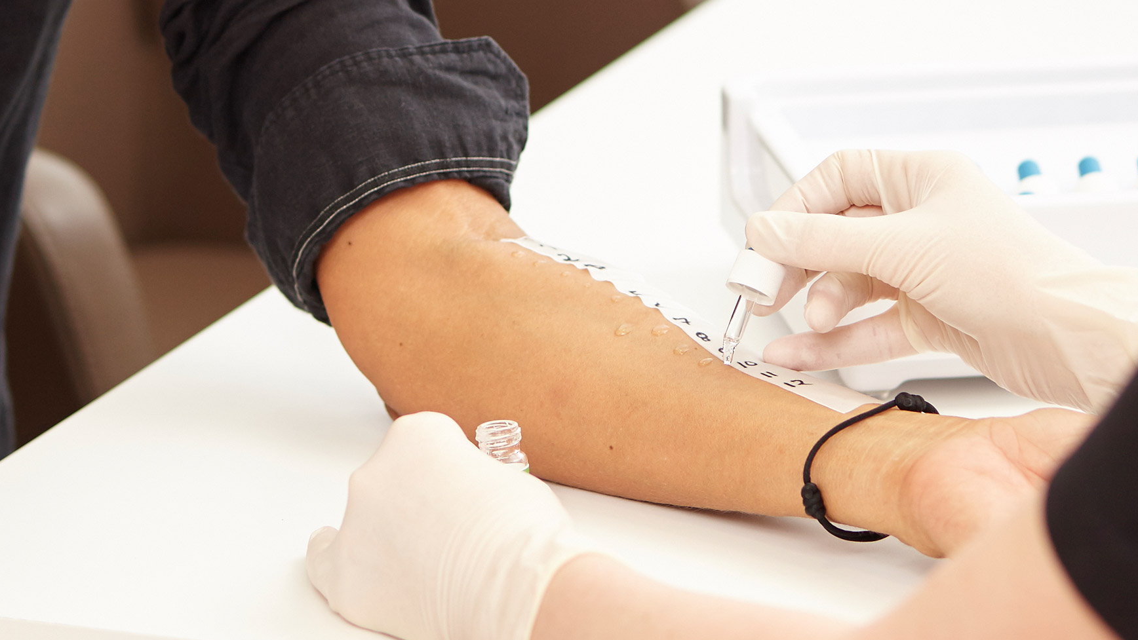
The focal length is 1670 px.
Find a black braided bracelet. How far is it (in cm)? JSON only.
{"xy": [808, 467], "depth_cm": 61.9}
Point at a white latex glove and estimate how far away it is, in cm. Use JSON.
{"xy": [956, 280], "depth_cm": 65.4}
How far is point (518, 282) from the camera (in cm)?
71.7
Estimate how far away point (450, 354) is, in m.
0.70
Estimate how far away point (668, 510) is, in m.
0.65
